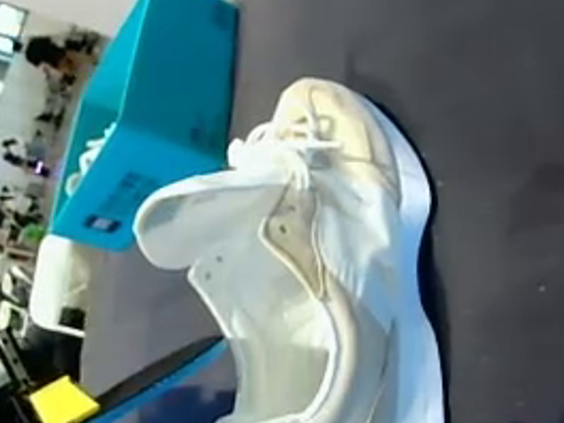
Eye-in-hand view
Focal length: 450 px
Longest side of the white tongue — how long in metres? 0.082 metres
need distance the white tongue seen at (197, 212) to the white shoe seen at (298, 242)
Give it in metres. 0.051 metres
